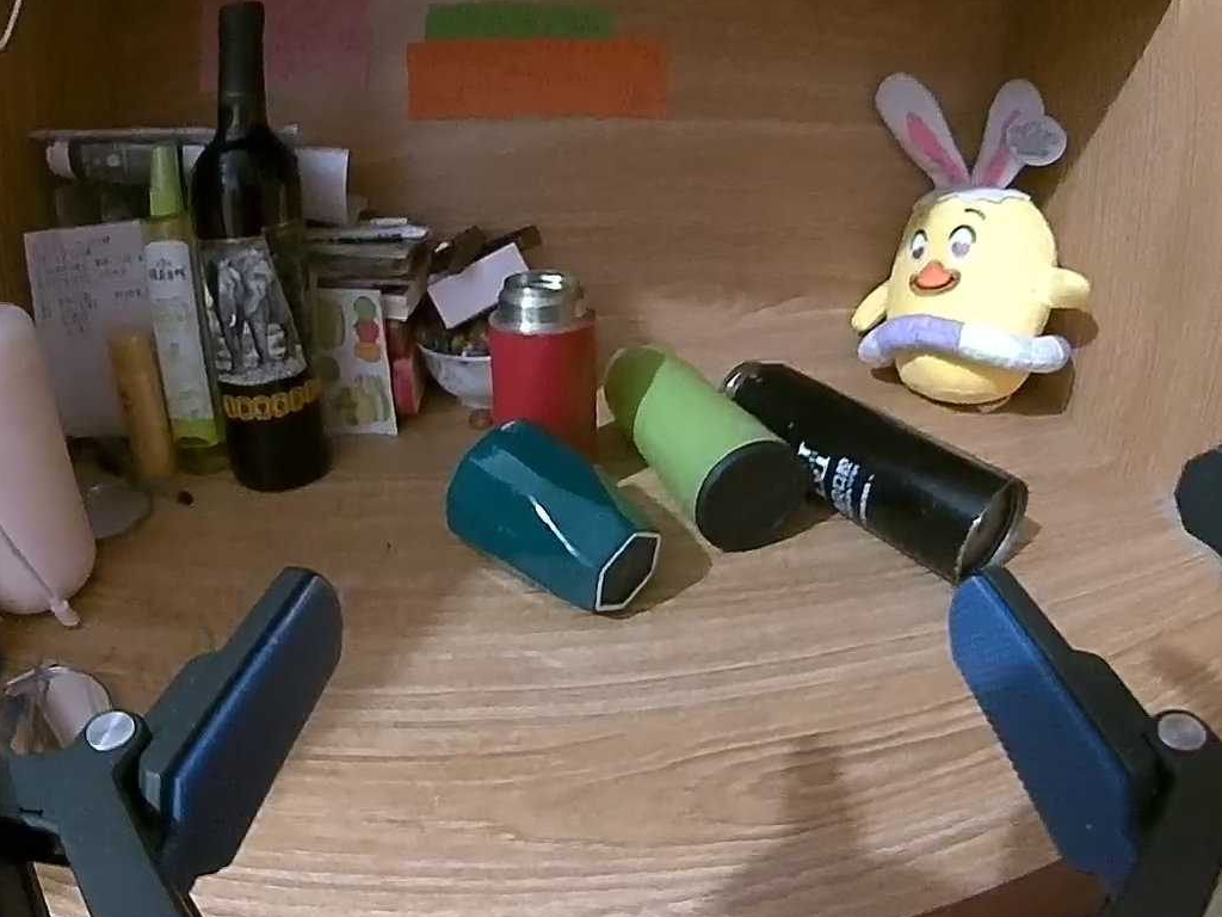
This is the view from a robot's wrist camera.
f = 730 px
Q1. Which should a helper touch first if told to work through the objects from right to left in this photo, the dark wine bottle at (245, 189) or the teal cup at (530, 502)?
A1. The teal cup.

Q2. If the wrist rolled 180 degrees so the camera is upside down, would the teal cup at (530, 502) show up to the left or right of the yellow chick plush at (975, 287)?
A2. Right.

Q3. In image coordinates where x increases rightward, what sign, negative or positive, does the horizontal displacement from the dark wine bottle at (245, 189) to the yellow chick plush at (975, 287) have?
A3. Positive.

Q4. If the yellow chick plush at (975, 287) were perfectly sharp in this shot, would any blur on the teal cup at (530, 502) come from it being behind the focus or in front of the focus?
A4. In front of the focus.

